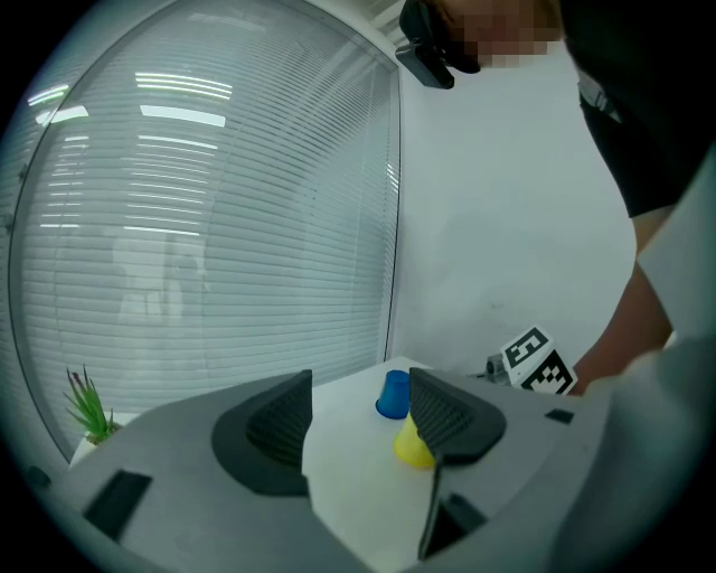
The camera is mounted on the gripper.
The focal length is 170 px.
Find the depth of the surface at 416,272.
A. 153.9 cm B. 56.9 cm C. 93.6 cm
B
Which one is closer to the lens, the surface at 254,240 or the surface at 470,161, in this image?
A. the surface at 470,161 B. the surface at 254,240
B
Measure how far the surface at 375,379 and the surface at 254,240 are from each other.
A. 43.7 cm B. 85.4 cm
A
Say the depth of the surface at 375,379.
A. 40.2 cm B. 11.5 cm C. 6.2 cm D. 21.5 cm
A
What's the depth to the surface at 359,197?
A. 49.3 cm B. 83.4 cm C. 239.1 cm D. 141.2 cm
A
